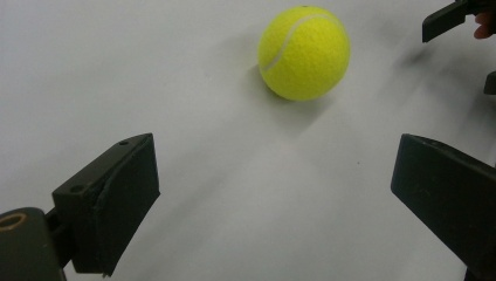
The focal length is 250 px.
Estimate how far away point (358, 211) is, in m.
0.190
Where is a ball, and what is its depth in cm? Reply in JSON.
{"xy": [303, 52], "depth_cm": 16.0}
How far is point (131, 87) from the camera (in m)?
0.178
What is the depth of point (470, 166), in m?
0.069
